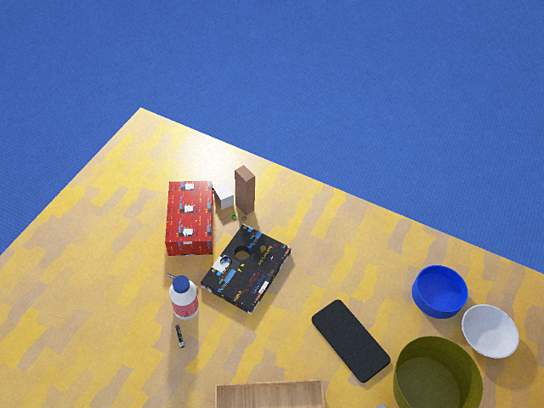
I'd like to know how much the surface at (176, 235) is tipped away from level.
0 degrees

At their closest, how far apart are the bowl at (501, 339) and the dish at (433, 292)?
10 millimeters

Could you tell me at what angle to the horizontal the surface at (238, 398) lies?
0 degrees

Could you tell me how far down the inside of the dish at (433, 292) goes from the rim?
31 millimeters

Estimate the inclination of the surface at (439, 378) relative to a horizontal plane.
0 degrees

